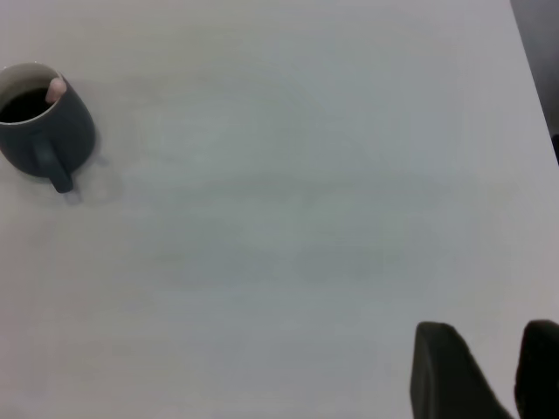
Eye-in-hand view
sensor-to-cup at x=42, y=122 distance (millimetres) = 483
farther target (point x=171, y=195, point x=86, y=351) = point x=171, y=195
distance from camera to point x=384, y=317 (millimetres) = 479
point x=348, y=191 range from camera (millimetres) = 544
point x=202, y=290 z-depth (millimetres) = 490
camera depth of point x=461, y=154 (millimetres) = 568
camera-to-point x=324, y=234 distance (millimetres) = 520
